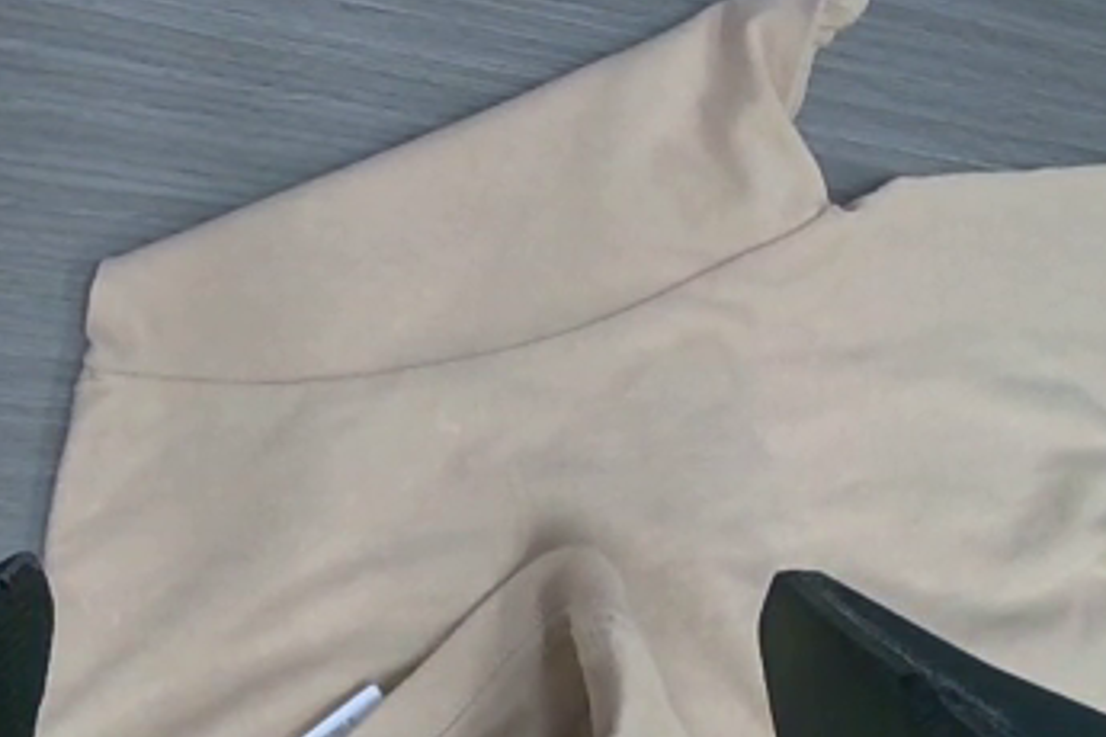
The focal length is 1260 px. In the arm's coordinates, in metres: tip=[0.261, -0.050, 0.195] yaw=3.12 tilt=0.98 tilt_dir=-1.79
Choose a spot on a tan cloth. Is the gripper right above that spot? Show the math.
Tan cloth: pixel (476, 424)
Spot straight below the gripper: (219, 548)
Error right in the picture ~ 0.068 m
Error up in the picture ~ 0.033 m
Picture right, in the arm's axes = (cos(yaw), sin(yaw)) = (cos(3.12), sin(3.12)) = (-1.000, 0.022)
Picture up, in the arm's axes = (-sin(yaw), cos(yaw)) = (-0.022, -1.000)
Move = error right * picture right + error up * picture up = 0.068 * (-1.000, 0.022) + 0.033 * (-0.022, -1.000) = (-0.069, -0.032) m
Goal = tip + move = (0.261, -0.050) + (-0.069, -0.032) = (0.192, -0.082) m
Distance to move = sqrt((-0.069)**2 + (-0.032)**2) = 0.076 m
Lined up (within 0.02 m)? 0.076 >= 0.02, so no
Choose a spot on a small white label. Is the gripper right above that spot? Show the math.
Small white label: pixel (338, 725)
Spot straight below the gripper: (219, 548)
Error right in the picture ~ 0.032 m
Error up in the picture ~ -0.046 m
Picture right, in the arm's axes = (cos(yaw), sin(yaw)) = (cos(3.12), sin(3.12)) = (-1.000, 0.022)
Picture up, in the arm's axes = (-sin(yaw), cos(yaw)) = (-0.022, -1.000)
Move = error right * picture right + error up * picture up = 0.032 * (-1.000, 0.022) + (-0.046) * (-0.022, -1.000) = (-0.031, 0.047) m
Goal = tip + move = (0.261, -0.050) + (-0.031, 0.047) = (0.230, -0.003) m
Distance to move = sqrt((-0.031)**2 + 0.047**2) = 0.056 m
Lined up (within 0.02 m)? 0.056 >= 0.02, so no
